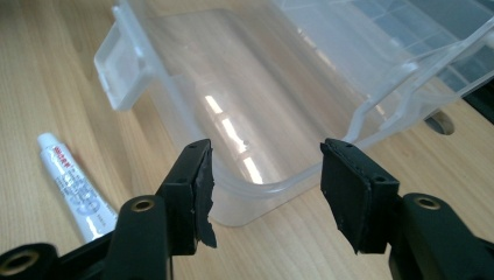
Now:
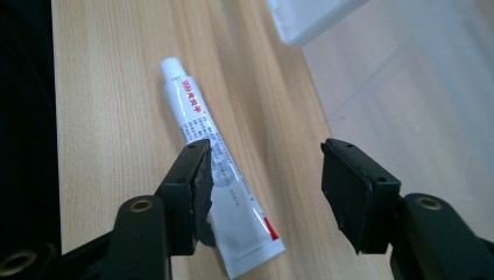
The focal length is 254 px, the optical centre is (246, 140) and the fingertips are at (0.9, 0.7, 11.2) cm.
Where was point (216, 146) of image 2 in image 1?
[83, 187]
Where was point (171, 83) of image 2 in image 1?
[45, 150]
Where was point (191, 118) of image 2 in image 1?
[62, 172]
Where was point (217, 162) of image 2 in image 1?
[85, 198]
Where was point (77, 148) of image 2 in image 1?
out of view
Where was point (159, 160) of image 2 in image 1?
[42, 209]
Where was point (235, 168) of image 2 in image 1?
[102, 199]
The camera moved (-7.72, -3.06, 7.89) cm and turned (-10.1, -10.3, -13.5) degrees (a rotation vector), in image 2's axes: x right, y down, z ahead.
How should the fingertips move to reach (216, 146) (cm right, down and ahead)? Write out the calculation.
Same point in image 1: (83, 187)
Lens distortion: small
Corrected for the turn = (83, 187) rotated by (10.1, 10.3, 13.5) degrees = (141, 109)
Shift in x = 141 − 216 = -75 px
Pixels from centre = 141 − 246 = -105 px
Depth = (focal length × move right − pixels from centre × move ahead) / shift = (254 × (-7.72) − (-105) × 7.89) / (-75) = (-1960.88 − (-828.45)) / (-75) = -1132.43 / (-75) = 15.1 cm
Right of the camera = (x − centre x) × depth / focal length = (216 − 246) × 15.1 / 254 = -1.8 cm
Down from the camera = (y − centre y) × depth / focal length = (146 − 140) × 15.1 / 254 = 0.4 cm
Offset = (right, down, depth) − fingertips = (-1.8, 0.4, 15.1) − (0.9, 0.7, 11.2) = (-2.7, -0.3, 3.9) cm
Between the fingers? no
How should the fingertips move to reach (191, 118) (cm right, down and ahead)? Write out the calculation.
Same point in image 1: (62, 172)
Lens distortion: small
Corrected for the turn = (62, 172) rotated by (10.1, 10.3, 13.5) degrees = (126, 92)
Shift in x = 126 − 191 = -65 px
Pixels from centre = 126 − 246 = -120 px
Depth = (focal length × move right − pixels from centre × move ahead) / shift = (254 × (-7.72) − (-120) × 7.89) / (-65) = (-1960.88 − (-946.8)) / (-65) = -1014.08 / (-65) = 15.6 cm
Right of the camera = (x − centre x) × depth / focal length = (191 − 246) × 15.6 / 254 = -3.4 cm
Down from the camera = (y − centre y) × depth / focal length = (118 − 140) × 15.6 / 254 = -1.4 cm
Offset = (right, down, depth) − fingertips = (-3.4, -1.4, 15.6) − (0.9, 0.7, 11.2) = (-4.3, -2.1, 4.4) cm
Between the fingers? no
